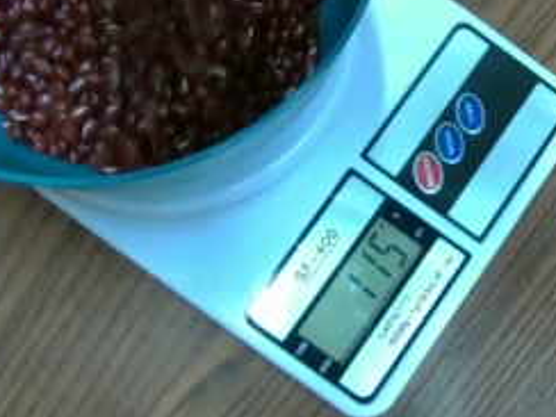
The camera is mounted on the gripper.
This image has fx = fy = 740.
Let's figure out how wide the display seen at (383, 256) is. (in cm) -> 2.1 cm.
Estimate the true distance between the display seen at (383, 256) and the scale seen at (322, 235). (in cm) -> 2.4 cm.
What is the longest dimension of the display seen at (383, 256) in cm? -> 5.0 cm.
